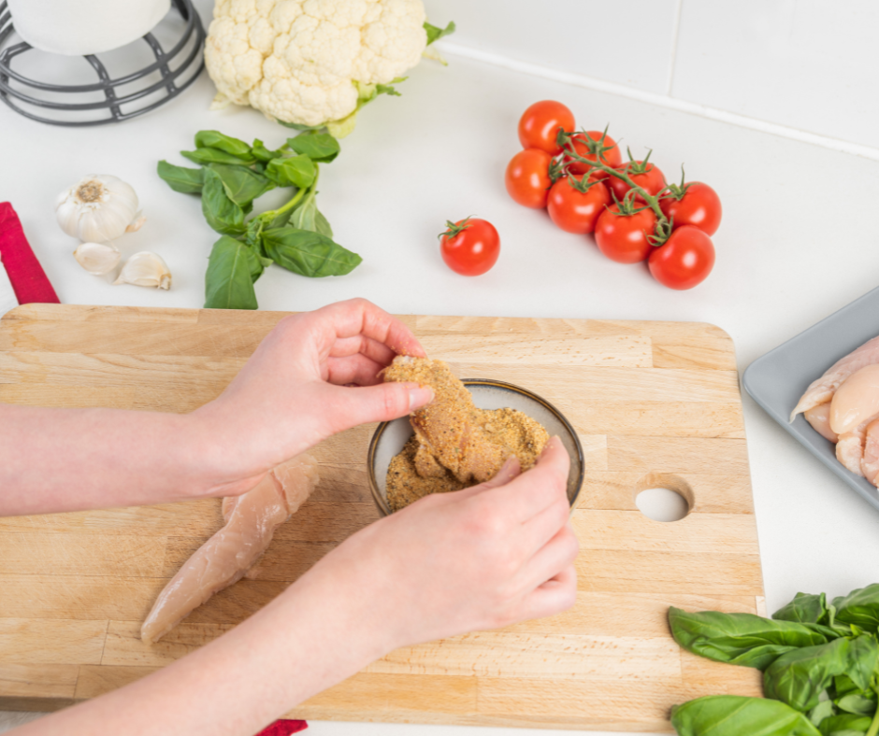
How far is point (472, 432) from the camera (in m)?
0.587
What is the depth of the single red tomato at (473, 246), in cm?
71.7
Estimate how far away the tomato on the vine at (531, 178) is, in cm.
74.9
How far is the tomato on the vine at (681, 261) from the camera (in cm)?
70.4
